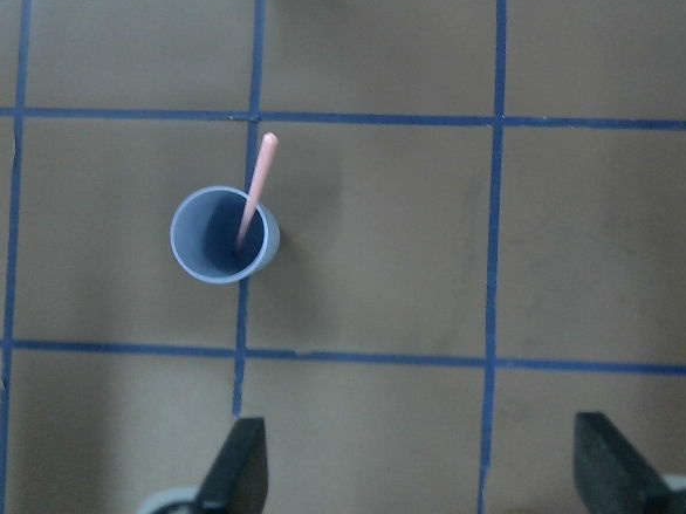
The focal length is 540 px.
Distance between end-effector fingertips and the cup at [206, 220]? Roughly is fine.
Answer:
38 centimetres
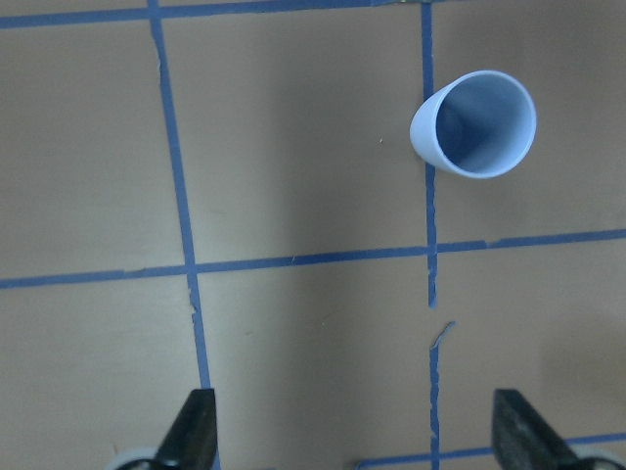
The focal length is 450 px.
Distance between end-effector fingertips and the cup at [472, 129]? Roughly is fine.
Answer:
34 centimetres
